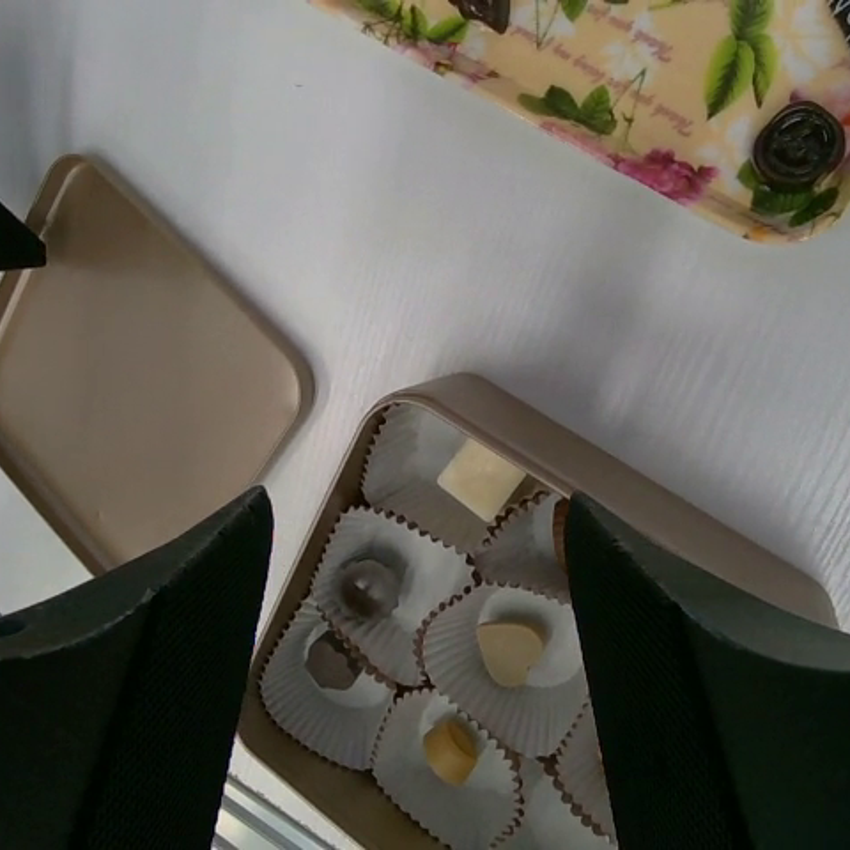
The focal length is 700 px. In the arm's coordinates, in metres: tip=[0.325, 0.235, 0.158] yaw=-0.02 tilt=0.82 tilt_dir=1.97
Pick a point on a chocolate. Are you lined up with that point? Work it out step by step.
Chocolate: at (799, 146)
Going straight down, the gripper lands at: (545, 433)
Offset right in the picture ~ 0.077 m
Offset up in the picture ~ 0.096 m
Picture right, in the arm's axes = (cos(yaw), sin(yaw)) = (cos(-0.02), sin(-0.02)) = (1.000, -0.020)
Picture up, in the arm's axes = (-sin(yaw), cos(yaw)) = (0.020, 1.000)
Move = offset right * picture right + offset up * picture up = 0.077 * (1.000, -0.020) + 0.096 * (0.020, 1.000) = (0.079, 0.094) m
New position = tip + move = (0.325, 0.235) + (0.079, 0.094) = (0.404, 0.329) m
Length of the move = sqrt(0.079**2 + 0.094**2) = 0.123 m
Lined up (within 0.02 m)? 0.123 >= 0.02, so no
